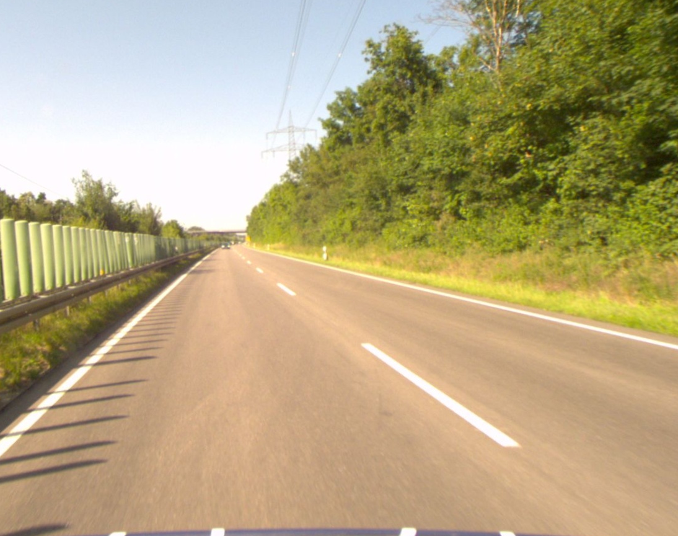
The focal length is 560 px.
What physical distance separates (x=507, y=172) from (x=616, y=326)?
1350cm

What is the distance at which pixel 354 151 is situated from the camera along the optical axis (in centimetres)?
4073

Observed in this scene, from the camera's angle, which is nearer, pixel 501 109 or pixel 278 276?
pixel 501 109

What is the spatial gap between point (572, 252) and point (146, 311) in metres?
12.4

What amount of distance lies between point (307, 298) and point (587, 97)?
29.7 ft

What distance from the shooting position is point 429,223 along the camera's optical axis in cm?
2890

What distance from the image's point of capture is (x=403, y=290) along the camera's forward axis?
17.3 meters

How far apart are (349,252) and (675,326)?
28.9 metres

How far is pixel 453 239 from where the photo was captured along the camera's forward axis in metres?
25.8

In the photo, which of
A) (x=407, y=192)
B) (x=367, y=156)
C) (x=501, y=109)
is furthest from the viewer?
(x=367, y=156)

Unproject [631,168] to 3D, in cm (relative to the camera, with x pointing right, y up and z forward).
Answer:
(677, 245, 1549)

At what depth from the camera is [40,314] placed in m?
7.84

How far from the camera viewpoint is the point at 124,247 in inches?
691

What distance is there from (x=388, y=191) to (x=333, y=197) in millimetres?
16934

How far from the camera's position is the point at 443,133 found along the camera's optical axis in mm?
24670

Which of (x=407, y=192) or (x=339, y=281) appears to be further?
(x=407, y=192)

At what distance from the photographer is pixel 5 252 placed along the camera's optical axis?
7482 mm

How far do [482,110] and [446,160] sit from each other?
7.96 feet

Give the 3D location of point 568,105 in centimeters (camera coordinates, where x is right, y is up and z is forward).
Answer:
(589, 440, 1682)

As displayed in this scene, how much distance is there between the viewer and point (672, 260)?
47.4 feet

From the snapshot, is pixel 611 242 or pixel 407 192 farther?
pixel 407 192

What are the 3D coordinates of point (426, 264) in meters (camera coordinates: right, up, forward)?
(3.23, 0.17, 24.60)

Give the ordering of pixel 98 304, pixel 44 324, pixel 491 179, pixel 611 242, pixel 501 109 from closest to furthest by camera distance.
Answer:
1. pixel 44 324
2. pixel 98 304
3. pixel 611 242
4. pixel 501 109
5. pixel 491 179
